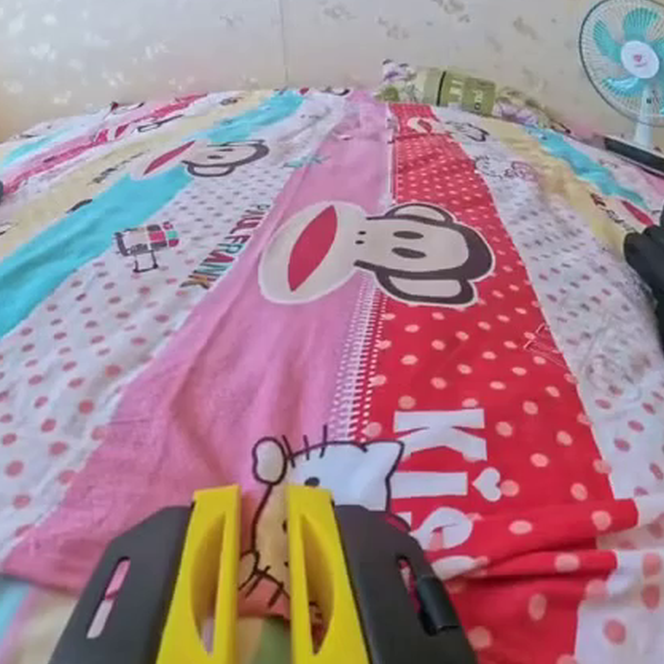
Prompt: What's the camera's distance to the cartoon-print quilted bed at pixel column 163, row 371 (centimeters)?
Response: 22.0 centimeters

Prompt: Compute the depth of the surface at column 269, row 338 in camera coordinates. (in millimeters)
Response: 248 millimeters

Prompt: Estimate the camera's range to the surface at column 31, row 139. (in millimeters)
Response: 1199 millimeters

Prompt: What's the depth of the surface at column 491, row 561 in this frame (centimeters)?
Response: 11.9 centimeters

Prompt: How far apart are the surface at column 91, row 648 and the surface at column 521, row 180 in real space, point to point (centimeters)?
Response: 63.2 centimeters

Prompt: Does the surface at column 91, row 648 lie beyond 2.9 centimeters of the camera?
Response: yes

